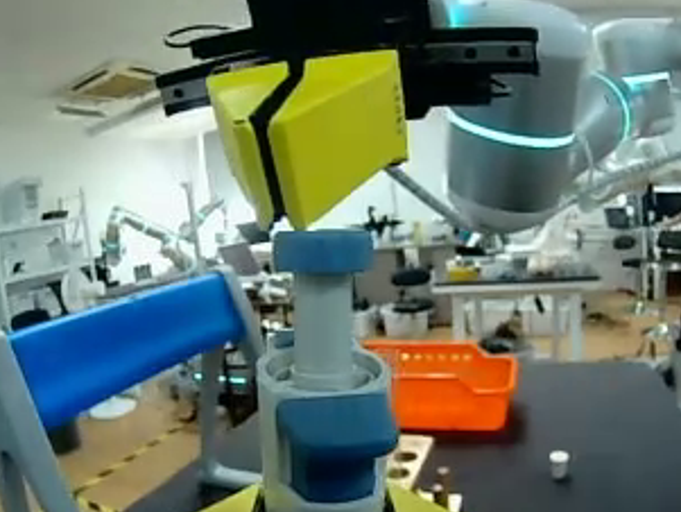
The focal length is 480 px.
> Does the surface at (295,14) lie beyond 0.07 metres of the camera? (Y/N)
Y
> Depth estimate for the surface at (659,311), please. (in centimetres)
About 375 centimetres
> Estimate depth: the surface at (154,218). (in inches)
About 237 inches
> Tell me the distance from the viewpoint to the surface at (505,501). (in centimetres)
About 44 centimetres
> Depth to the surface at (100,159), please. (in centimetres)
About 524 centimetres
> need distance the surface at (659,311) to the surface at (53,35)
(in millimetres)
About 5425 millimetres
